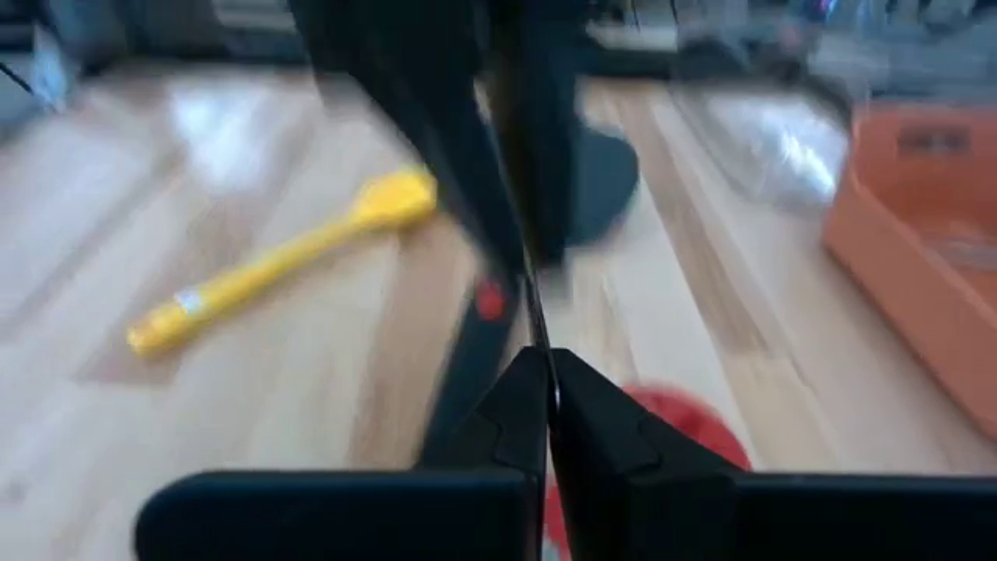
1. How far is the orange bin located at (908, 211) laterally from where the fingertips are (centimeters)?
Right by 27.1 centimeters
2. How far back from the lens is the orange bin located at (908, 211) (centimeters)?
34.8 centimeters
